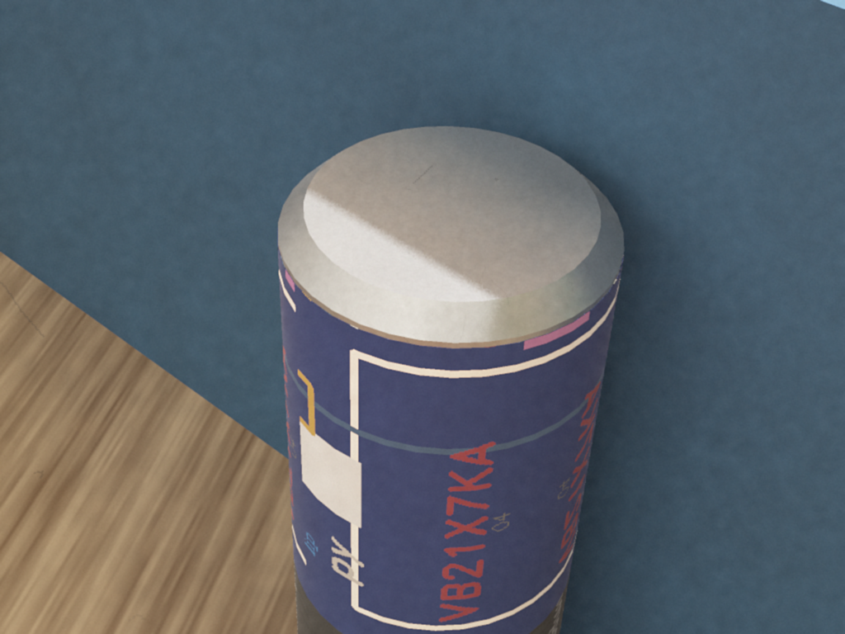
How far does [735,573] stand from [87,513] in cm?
16.3

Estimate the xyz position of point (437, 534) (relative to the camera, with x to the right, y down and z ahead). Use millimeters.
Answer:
(2, 34, 203)

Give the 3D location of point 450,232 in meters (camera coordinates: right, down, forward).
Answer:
(0.004, -0.012, 0.189)

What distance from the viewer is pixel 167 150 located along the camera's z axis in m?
0.302

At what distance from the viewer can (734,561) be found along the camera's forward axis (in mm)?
237

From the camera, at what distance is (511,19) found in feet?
0.688

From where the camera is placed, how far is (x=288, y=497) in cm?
32.6

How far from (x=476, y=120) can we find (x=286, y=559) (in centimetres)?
13.2

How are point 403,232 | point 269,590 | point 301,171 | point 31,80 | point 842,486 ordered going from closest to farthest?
point 403,232 < point 842,486 < point 301,171 < point 269,590 < point 31,80

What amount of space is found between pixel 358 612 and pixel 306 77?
104mm

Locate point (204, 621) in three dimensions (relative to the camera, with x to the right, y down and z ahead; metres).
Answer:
(-0.050, 0.070, 0.296)

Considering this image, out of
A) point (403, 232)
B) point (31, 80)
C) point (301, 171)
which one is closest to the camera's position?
point (403, 232)

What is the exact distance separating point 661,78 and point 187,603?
0.568ft

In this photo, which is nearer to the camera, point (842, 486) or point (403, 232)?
point (403, 232)

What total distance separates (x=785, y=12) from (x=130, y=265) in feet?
0.696

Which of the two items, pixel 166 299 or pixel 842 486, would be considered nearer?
pixel 842 486

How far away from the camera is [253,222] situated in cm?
29.2

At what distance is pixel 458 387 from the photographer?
0.598 ft

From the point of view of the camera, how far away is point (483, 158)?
8.05 inches

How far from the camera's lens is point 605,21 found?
0.646 ft

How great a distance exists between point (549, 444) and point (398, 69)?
78mm

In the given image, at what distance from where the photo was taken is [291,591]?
0.996 ft
